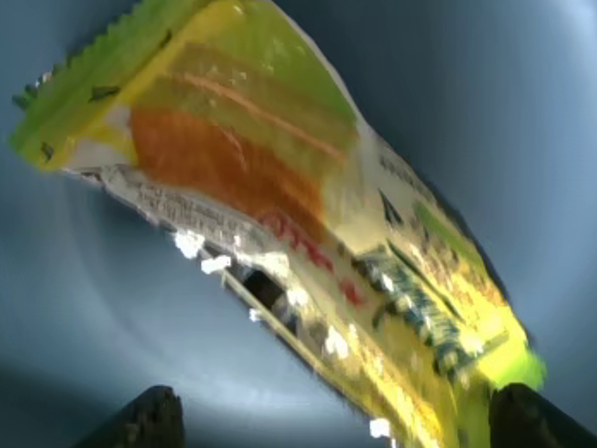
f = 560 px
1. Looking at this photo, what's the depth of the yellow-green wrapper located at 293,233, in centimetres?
11.1
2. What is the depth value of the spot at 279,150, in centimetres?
11.1
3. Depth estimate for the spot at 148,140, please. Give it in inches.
4.2
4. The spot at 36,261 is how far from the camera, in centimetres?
12.6
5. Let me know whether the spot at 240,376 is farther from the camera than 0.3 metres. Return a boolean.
false
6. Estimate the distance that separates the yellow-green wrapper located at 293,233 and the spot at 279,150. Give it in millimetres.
17
